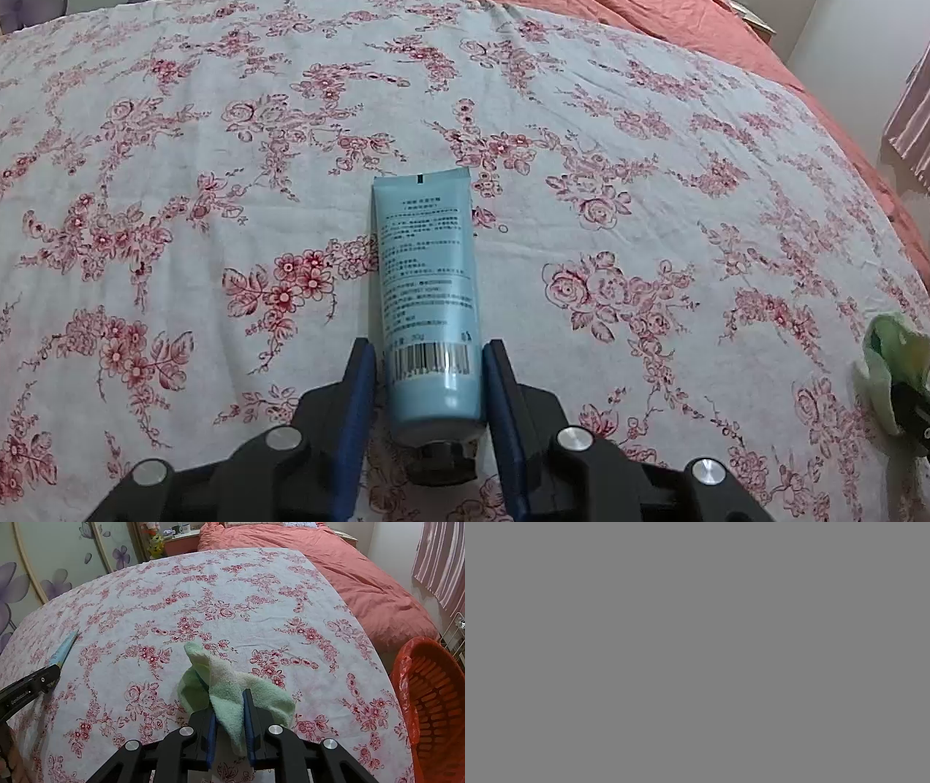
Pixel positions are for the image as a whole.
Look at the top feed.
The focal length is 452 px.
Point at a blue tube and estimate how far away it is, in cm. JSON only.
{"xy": [429, 299], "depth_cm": 12.3}
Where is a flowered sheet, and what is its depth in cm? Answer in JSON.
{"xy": [140, 183], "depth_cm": 16.6}
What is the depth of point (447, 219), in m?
0.146
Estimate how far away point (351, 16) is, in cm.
28.3
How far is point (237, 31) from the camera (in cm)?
26.0
